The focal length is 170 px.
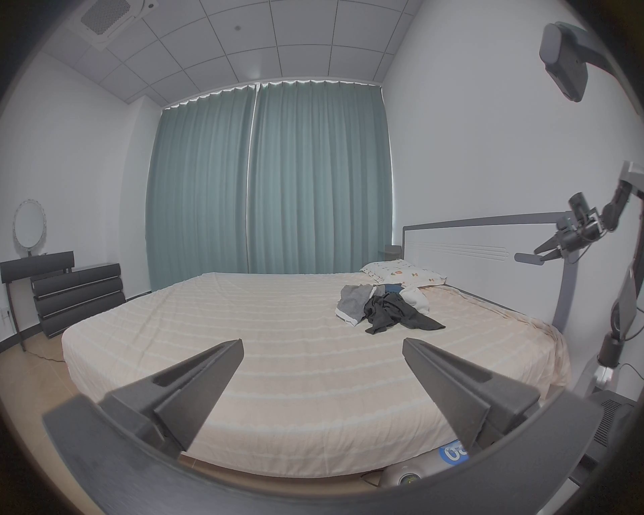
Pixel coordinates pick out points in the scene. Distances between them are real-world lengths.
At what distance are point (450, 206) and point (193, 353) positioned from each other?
5.015ft

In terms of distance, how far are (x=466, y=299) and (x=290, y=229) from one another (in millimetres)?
1727

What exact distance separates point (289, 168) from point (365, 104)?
1.374m

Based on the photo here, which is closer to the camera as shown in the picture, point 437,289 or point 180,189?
point 437,289

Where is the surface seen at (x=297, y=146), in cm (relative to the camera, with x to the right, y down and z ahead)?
(-27.7, -129.7, 182.5)

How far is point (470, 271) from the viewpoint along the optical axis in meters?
0.811

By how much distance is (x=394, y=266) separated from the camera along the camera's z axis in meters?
1.365

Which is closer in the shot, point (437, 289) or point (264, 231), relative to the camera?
point (437, 289)

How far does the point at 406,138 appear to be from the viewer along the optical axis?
144.6cm

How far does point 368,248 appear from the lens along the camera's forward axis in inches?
80.16

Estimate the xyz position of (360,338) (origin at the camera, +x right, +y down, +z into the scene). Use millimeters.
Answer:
(136, 280, 557)

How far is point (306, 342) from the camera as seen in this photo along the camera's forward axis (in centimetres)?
53.9

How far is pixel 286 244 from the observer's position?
1.960m

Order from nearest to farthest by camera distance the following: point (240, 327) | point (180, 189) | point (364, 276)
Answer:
point (240, 327), point (364, 276), point (180, 189)

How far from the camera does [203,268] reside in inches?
76.74

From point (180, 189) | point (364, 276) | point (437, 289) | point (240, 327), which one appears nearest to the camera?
point (240, 327)

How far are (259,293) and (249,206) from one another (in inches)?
49.30

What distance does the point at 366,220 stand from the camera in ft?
6.524

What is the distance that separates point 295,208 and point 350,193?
653 mm

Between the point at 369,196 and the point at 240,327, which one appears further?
the point at 369,196

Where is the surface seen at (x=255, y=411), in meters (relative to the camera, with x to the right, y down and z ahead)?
(-0.133, 0.312, 0.265)

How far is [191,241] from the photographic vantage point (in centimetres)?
189.8

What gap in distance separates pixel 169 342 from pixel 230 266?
1.624 m
